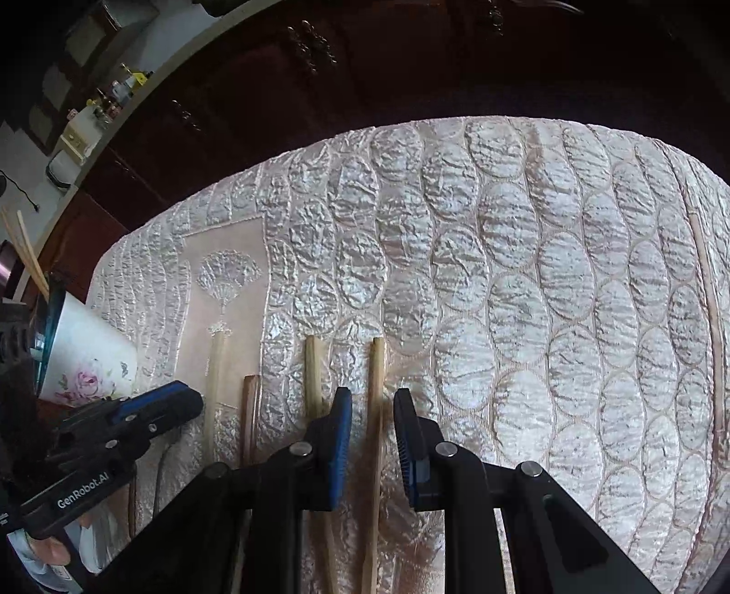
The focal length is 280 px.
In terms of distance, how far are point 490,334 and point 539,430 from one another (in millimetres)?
53

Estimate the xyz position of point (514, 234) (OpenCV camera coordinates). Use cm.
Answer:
(7.4, -4.4, 12.4)

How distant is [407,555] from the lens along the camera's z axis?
9.7cm

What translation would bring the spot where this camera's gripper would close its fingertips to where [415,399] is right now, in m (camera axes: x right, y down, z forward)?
(0.021, 0.001, 0.002)

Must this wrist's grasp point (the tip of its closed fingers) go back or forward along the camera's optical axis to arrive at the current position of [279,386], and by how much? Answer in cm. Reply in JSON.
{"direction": "forward", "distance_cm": 2.7}

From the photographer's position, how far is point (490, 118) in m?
0.122

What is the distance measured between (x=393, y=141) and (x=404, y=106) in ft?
2.033

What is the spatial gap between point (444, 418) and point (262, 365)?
112 millimetres

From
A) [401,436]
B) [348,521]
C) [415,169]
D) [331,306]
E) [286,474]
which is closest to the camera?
[286,474]

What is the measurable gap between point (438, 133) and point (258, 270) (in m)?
0.145

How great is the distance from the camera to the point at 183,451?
0.161 metres

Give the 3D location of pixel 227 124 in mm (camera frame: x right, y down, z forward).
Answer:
(-414, -576, 591)

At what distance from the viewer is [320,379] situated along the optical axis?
5.90 inches

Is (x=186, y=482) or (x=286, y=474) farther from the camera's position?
(x=186, y=482)

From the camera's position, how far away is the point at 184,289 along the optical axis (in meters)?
0.213

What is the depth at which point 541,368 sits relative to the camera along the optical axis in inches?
4.52

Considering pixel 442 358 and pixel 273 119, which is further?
pixel 273 119

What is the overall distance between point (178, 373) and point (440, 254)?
8.43 inches

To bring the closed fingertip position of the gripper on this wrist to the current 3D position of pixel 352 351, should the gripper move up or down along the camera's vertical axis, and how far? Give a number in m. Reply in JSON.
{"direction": "up", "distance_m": 0.021}

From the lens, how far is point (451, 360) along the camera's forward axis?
0.130m

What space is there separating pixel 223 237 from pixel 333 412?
6.40 inches

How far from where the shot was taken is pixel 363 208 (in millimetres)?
149

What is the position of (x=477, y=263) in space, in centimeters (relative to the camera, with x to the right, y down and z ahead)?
(5.5, -3.0, 13.3)

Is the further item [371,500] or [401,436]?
[371,500]

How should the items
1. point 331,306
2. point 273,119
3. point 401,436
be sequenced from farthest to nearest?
point 273,119
point 331,306
point 401,436

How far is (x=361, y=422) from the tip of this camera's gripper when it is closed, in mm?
15

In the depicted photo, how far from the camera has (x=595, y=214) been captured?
104 millimetres
